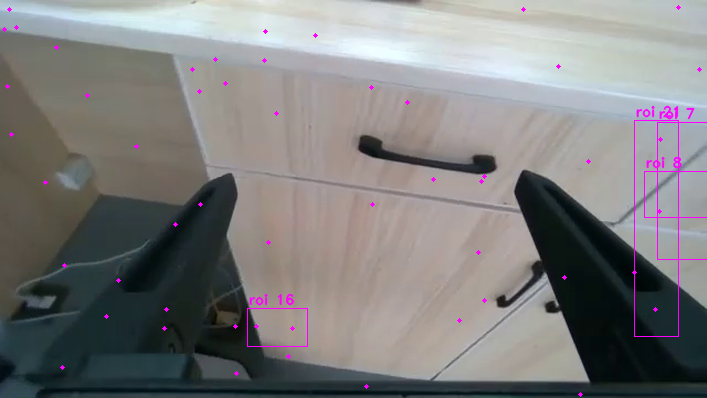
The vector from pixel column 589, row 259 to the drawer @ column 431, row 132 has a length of 0.272 meters.
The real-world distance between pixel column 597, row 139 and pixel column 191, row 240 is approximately 0.380 meters.
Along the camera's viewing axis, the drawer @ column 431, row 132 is 0.344 meters out.
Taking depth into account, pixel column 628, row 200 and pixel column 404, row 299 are 0.376 meters apart.
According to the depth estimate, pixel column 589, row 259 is 0.083 meters from the camera.
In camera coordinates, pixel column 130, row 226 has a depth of 1.180 meters.
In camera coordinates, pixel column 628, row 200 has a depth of 0.419 meters.
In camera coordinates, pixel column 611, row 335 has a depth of 0.076 meters.
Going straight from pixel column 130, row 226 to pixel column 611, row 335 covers 1.355 meters.
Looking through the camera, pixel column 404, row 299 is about 0.659 meters away.
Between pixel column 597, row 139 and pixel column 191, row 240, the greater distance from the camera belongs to pixel column 597, row 139.
